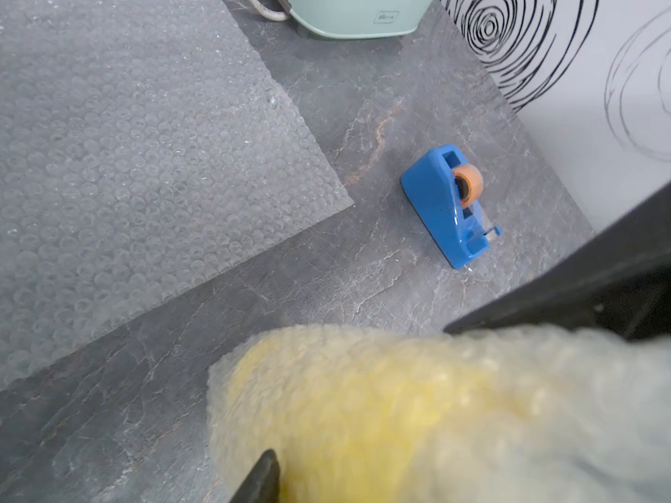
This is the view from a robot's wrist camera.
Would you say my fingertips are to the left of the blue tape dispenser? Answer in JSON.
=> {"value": true}
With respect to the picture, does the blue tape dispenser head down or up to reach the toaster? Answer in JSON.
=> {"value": "up"}
